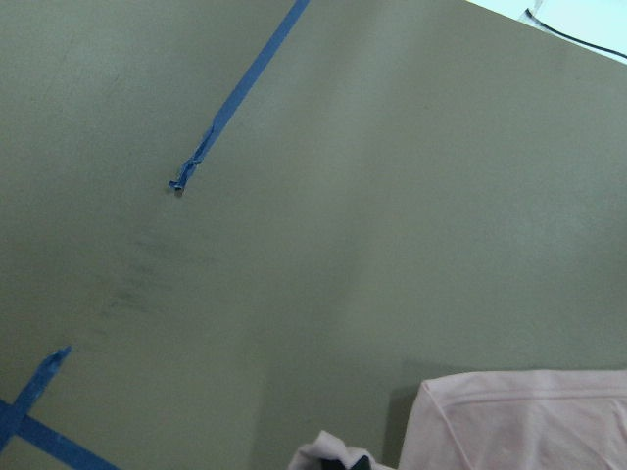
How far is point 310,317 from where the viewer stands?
0.858 feet

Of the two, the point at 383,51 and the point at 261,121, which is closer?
the point at 261,121

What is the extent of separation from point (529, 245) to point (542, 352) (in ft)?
0.218

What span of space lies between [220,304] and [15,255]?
12.4 cm

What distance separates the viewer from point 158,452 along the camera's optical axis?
23.1 cm

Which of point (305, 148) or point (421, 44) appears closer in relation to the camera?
point (305, 148)

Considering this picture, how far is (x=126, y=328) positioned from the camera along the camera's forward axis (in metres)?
0.253

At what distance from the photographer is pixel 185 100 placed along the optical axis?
0.313 m

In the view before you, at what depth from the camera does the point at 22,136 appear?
29.5 centimetres

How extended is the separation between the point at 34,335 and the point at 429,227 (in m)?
0.237

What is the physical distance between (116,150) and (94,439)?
0.172 meters

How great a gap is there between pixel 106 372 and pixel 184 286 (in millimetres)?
61

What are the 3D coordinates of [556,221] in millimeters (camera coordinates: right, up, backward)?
(158, 10, -295)

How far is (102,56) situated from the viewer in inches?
12.72

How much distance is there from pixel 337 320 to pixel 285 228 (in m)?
0.065

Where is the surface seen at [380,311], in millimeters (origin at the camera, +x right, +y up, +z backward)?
(39, -43, -265)

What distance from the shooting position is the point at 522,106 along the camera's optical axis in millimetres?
330

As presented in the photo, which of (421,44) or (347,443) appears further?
(421,44)

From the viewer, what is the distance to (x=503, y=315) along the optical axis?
0.269 metres

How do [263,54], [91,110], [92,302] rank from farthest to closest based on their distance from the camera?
[263,54] > [91,110] > [92,302]

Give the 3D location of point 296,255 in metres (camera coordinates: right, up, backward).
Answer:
(-0.011, -0.011, -0.276)

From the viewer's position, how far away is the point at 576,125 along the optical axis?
326 millimetres

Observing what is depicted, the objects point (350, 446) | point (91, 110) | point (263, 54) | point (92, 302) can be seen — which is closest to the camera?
point (350, 446)
